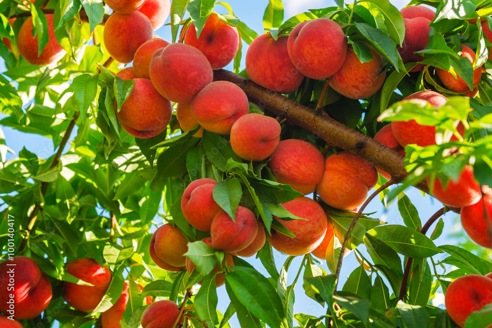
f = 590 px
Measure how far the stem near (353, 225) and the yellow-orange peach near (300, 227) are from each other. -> Approximately 6.9 centimeters
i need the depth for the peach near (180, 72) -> Approximately 72.1 centimeters
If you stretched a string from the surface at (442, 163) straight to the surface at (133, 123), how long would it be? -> Approximately 40.0 centimeters
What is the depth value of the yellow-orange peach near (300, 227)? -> Approximately 68.1 centimeters
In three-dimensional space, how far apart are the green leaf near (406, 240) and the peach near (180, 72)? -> Approximately 33.2 centimeters
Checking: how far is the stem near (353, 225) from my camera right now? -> Approximately 63.7 centimeters
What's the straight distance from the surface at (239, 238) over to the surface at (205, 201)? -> Approximately 5.6 centimeters
